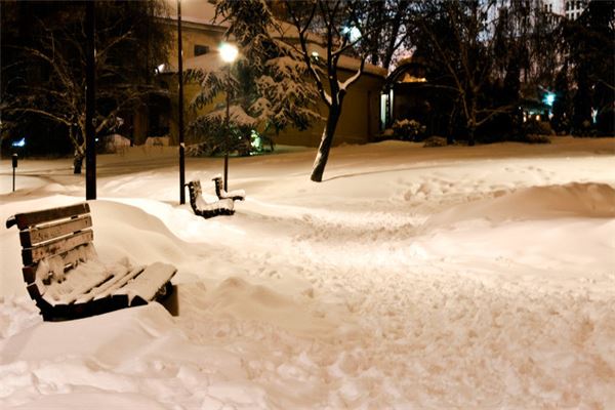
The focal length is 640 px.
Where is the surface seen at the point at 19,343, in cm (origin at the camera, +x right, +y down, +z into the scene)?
(-226, 109, 504)

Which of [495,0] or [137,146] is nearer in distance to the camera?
[495,0]

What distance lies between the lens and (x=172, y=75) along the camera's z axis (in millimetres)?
38000

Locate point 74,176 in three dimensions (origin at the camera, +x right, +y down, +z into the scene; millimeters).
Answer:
(-9790, -1183, 26875)

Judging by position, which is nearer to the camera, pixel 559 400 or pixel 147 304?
pixel 559 400

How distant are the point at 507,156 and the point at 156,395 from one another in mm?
23264

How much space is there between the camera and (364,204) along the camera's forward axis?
17375 mm

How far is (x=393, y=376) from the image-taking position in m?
4.75

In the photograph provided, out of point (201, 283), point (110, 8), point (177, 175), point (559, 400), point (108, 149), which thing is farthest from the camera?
point (108, 149)

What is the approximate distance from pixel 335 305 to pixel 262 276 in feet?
5.83

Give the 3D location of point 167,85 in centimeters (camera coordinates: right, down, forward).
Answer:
(-812, -693, 3716)

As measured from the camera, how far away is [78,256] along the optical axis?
669 cm

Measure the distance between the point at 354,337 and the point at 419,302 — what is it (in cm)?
141

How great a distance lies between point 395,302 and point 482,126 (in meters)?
32.4

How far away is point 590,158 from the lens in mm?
23672

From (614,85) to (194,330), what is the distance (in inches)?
1327

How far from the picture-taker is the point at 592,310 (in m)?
6.31

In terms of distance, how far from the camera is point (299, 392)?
4.41 m

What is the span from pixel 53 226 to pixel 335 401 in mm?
3276

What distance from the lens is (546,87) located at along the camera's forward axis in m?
38.2

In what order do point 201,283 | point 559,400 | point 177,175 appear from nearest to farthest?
1. point 559,400
2. point 201,283
3. point 177,175

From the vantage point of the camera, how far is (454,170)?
67.5 ft

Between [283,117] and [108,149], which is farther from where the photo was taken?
[108,149]
